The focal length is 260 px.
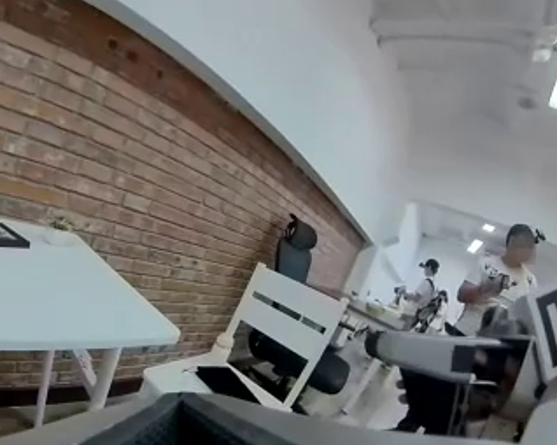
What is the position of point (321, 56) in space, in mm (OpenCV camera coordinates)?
(267, -839, 1336)

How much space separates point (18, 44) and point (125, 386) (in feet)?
4.520

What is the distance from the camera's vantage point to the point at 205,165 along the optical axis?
41.16 inches

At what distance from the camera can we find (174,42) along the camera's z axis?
681 mm

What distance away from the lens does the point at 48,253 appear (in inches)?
15.49

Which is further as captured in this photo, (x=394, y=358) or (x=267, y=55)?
(x=267, y=55)

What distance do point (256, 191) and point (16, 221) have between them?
42.20 inches

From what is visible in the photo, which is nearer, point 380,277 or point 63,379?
point 63,379

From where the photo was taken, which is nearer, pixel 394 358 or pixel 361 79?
pixel 394 358

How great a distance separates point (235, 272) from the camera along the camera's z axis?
4.561ft

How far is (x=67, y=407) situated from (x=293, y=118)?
63.12 inches

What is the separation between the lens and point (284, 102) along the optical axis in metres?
1.165

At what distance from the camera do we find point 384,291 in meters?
4.837

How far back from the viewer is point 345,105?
1673 millimetres

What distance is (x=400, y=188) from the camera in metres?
3.183

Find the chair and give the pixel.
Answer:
[284,312]

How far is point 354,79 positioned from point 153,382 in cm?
195.5

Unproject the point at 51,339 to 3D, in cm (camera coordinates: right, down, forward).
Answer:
(-22.3, 12.1, 18.3)
